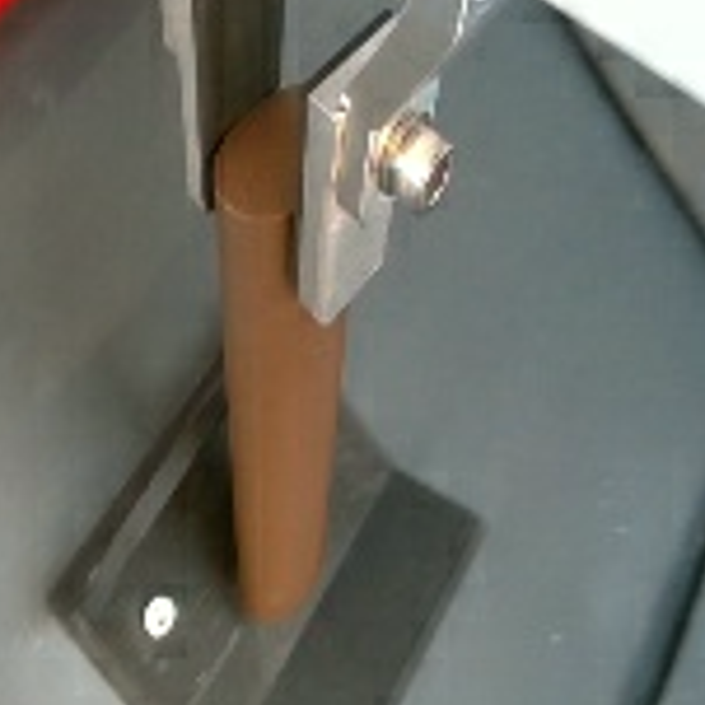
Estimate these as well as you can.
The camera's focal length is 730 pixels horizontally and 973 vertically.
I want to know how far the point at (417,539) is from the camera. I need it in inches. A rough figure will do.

11 inches.

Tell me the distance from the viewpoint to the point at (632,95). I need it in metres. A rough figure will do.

0.40 metres.

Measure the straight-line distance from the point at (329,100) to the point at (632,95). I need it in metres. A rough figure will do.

0.33 metres.

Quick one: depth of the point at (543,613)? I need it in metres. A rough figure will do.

0.34 metres.

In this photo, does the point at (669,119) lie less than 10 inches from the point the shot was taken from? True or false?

False.

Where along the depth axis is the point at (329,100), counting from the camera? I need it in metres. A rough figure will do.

0.11 metres.

